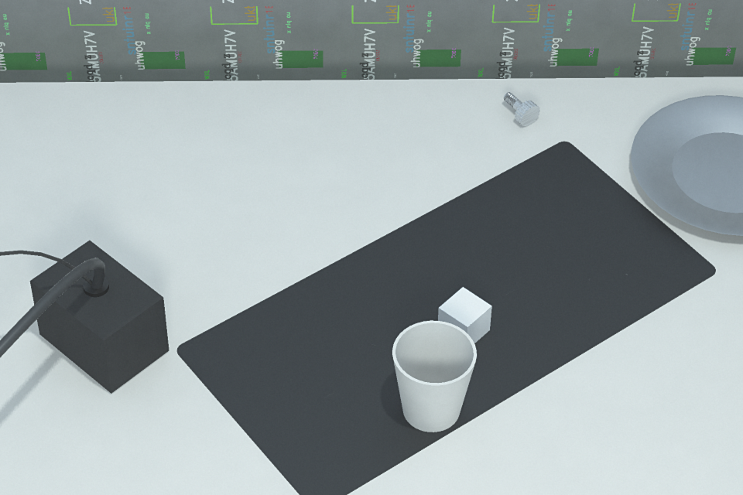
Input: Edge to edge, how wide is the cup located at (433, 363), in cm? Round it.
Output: 7
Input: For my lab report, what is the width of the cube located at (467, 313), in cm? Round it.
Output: 6
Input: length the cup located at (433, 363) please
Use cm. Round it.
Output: 11
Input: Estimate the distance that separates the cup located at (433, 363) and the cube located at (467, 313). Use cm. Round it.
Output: 7
